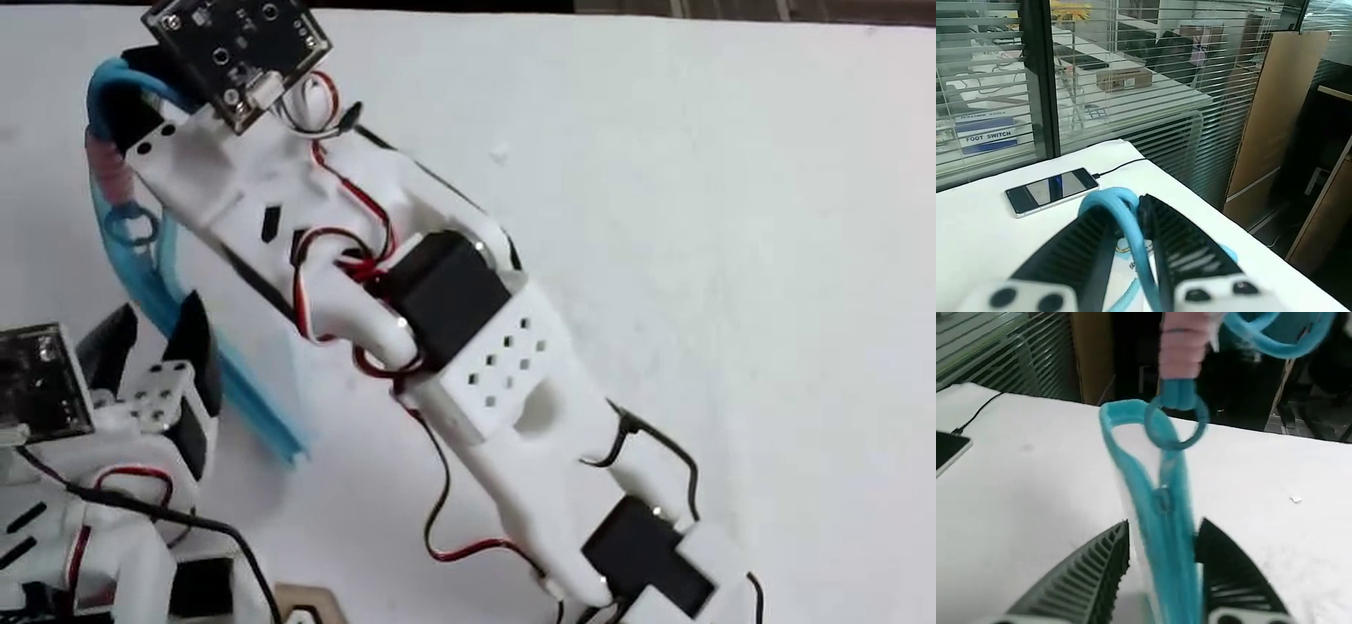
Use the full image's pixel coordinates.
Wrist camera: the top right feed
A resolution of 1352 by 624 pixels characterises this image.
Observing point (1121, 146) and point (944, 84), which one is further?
point (1121, 146)

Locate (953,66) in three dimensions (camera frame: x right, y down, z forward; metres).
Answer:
(-0.335, -0.153, 0.497)

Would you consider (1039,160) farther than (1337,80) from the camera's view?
No

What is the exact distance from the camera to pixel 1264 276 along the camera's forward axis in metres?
0.455

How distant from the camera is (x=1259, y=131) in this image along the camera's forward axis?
3.807 ft

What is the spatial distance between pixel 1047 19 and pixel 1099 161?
300 mm

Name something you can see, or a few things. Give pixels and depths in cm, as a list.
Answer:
- phone (1053, 188): 56.8 cm

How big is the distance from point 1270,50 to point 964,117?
0.888 m

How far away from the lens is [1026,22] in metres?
0.518

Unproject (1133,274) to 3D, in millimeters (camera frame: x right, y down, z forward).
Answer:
(-26, 175, 437)

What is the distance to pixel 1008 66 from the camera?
1.803 feet

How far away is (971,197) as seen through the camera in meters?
0.538

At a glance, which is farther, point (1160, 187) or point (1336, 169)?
point (1336, 169)

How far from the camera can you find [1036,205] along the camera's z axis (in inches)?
20.78

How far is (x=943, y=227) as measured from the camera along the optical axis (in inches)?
18.72

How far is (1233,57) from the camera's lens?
0.930 m

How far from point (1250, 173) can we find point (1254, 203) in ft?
0.862

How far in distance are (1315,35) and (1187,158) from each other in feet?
2.224
